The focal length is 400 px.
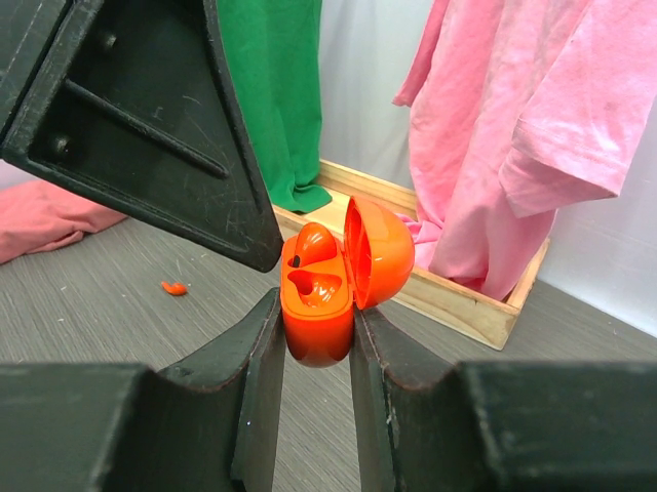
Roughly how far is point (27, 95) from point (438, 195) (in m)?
0.583

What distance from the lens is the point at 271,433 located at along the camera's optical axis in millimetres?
105

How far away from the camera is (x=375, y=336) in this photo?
0.097 metres

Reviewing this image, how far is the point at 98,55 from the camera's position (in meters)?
0.101

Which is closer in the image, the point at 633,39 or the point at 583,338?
the point at 633,39

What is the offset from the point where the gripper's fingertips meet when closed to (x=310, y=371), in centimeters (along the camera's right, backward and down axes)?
(-1.0, -24.6, 10.1)

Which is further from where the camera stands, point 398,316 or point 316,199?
point 316,199

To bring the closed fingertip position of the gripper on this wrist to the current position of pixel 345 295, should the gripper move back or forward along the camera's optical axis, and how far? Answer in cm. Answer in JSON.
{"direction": "back", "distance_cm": 3.8}

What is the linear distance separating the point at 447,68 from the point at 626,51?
31.6cm

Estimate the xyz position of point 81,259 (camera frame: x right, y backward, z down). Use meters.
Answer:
(-0.304, -0.504, 0.012)

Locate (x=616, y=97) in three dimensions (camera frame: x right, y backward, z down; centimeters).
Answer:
(19.0, -25.8, -9.9)

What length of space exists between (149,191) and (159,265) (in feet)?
1.404

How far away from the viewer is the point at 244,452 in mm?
70

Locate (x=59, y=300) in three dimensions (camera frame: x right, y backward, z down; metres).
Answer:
(-0.289, -0.437, 0.055)

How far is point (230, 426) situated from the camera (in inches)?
2.37

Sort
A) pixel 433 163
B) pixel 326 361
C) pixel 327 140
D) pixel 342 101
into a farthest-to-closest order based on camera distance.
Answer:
pixel 327 140, pixel 342 101, pixel 433 163, pixel 326 361

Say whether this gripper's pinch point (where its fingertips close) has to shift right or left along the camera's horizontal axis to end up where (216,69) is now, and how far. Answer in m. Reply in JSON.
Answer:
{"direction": "left", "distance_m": 0.028}

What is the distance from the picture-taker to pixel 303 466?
313 mm

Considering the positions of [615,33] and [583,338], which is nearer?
[615,33]

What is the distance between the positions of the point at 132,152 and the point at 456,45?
1.718 ft

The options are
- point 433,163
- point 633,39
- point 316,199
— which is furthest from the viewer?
point 316,199

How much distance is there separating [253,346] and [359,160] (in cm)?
75.8

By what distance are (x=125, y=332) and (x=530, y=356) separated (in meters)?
0.437

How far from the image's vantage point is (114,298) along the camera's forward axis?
1.477 ft

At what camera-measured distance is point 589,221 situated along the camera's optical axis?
0.549 m

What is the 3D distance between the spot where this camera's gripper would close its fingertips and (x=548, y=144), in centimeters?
22.5

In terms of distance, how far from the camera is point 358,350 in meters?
0.099
